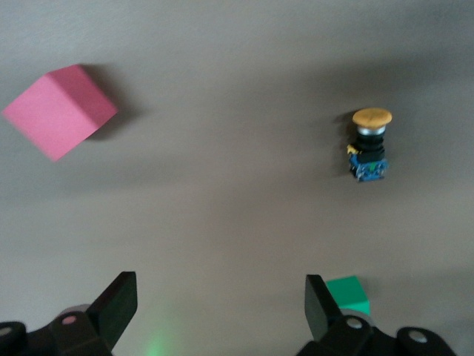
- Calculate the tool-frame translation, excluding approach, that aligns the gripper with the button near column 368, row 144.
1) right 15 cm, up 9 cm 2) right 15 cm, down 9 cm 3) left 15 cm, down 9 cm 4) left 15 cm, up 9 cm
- 1
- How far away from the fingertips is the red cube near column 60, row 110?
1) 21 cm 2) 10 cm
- 1
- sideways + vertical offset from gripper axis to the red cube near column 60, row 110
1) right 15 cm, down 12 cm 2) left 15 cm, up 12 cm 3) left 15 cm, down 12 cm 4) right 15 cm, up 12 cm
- 2
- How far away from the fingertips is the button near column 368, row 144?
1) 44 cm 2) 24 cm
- 2
